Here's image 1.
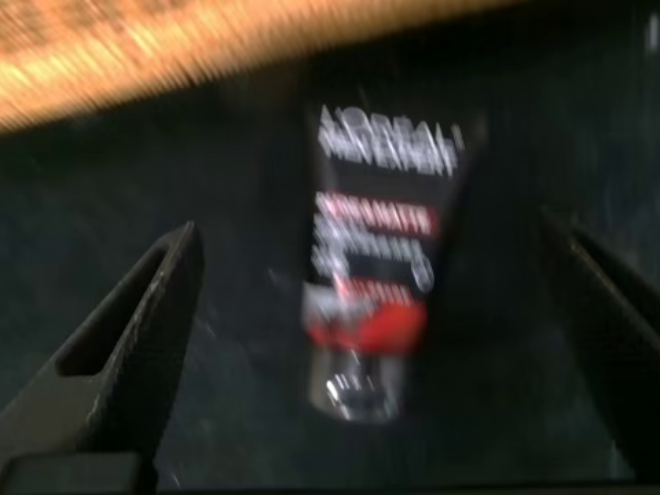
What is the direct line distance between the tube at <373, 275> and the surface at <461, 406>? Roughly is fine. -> 10 cm.
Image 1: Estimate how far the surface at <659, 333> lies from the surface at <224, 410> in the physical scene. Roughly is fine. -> 20 cm.
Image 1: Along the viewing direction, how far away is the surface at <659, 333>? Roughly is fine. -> 8 cm.
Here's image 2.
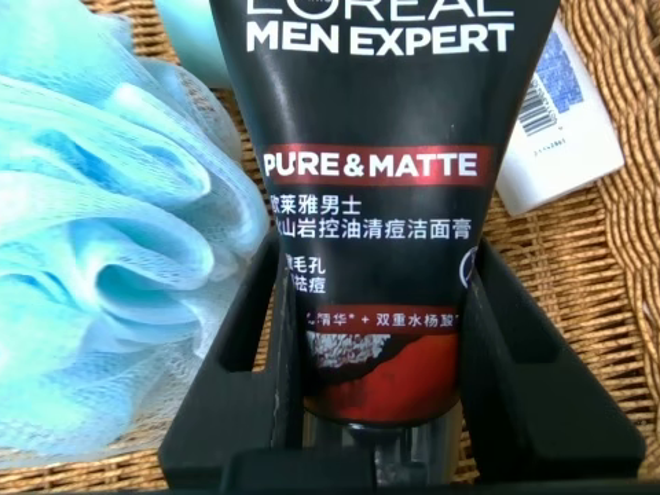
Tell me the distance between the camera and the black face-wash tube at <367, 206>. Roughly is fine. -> 9 cm.
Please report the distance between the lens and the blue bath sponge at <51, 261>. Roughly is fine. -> 10 cm.
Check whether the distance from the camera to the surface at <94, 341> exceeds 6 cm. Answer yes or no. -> Yes.
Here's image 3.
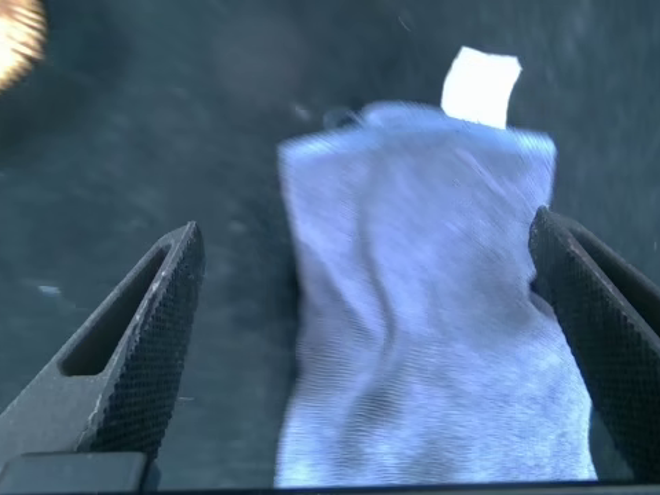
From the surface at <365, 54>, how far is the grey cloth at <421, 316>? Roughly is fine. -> 11 cm.
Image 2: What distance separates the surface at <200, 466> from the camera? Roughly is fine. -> 6 cm.
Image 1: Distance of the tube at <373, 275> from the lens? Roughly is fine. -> 18 cm.
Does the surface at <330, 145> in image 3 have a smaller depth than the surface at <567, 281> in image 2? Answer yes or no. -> Yes.
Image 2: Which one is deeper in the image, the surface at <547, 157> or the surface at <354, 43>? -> The surface at <547, 157>.
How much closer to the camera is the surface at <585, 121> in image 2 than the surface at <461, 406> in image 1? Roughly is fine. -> 4 cm.
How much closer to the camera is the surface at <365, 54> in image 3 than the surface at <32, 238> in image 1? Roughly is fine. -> 3 cm.
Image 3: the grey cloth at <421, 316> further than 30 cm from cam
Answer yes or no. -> No.
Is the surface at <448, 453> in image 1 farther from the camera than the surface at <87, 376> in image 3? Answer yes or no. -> Yes.
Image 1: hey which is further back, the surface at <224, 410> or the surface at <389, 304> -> The surface at <224, 410>.
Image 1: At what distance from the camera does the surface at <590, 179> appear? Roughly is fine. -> 19 cm.
